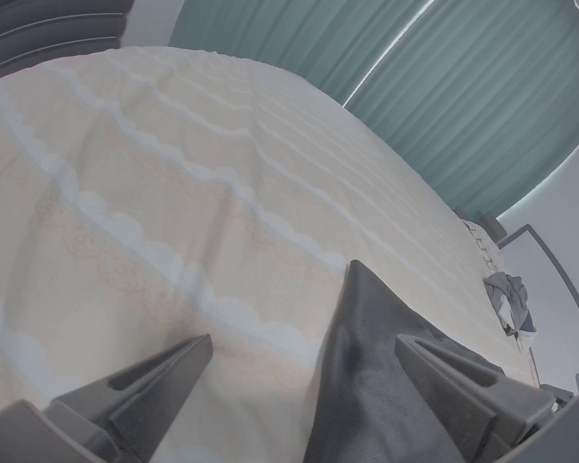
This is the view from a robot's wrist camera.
Checking the spot at (216,117) against the spot at (264,272), the one with less depth is the spot at (264,272).
Checking the spot at (216,102) against the spot at (303,363), the one with less depth is the spot at (303,363).
Checking the spot at (442,267) against the spot at (293,328), the one with less depth is the spot at (293,328).
The depth of the spot at (147,121) is 14 cm.
The vector from the spot at (216,117) to the spot at (216,102) has a length of 5 cm.
